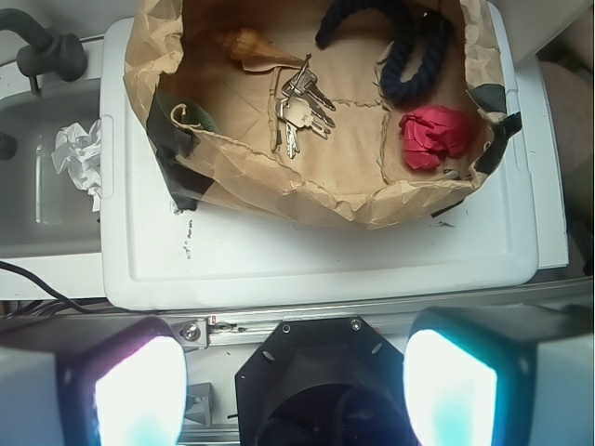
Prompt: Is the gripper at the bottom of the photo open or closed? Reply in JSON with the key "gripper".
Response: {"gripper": "open"}

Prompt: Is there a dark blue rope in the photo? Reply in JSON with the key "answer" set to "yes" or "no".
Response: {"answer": "yes"}

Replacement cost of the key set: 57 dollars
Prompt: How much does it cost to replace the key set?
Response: 57 dollars

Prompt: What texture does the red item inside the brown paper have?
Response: crumpled and wrinkled

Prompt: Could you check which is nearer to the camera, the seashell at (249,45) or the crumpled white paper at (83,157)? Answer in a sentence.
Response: Measured from the camera, the closer of the seashell at (249,45) and the crumpled white paper at (83,157) is the seashell.

